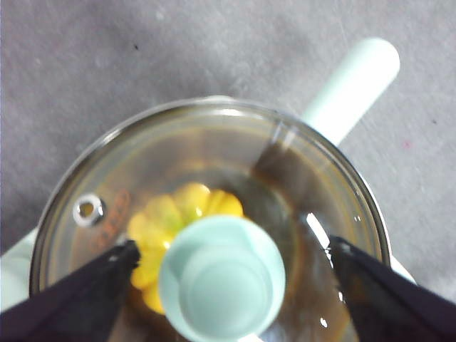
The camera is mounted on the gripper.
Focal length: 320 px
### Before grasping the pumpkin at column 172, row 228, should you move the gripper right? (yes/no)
no

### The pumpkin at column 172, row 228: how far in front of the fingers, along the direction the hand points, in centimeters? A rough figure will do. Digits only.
3

